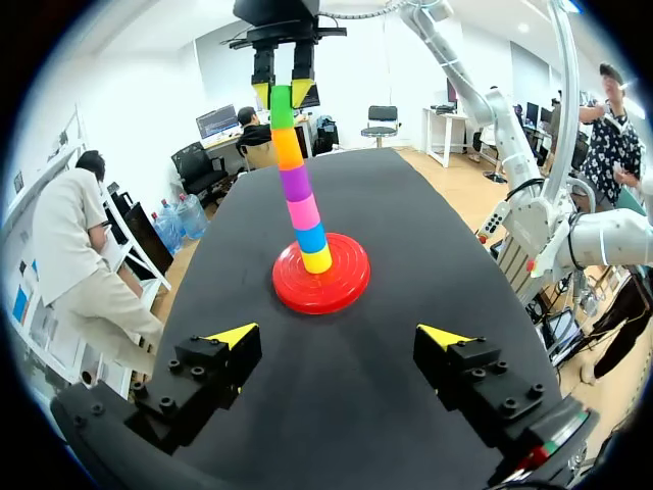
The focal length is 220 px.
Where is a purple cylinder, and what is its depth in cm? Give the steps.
Position in the image: (296, 183)
Edge pixels: (282, 187), (308, 181)
Apparent size = √((308 - 282)² + (187 - 181)²) = 27 px
True size ≈ 3.4 cm
Distance from the camera = focal length × true size / apparent size = 220 × 3.4 / 27 = 27.7 cm
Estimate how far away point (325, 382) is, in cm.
24.2
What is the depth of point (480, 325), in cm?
26.1
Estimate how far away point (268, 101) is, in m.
0.197
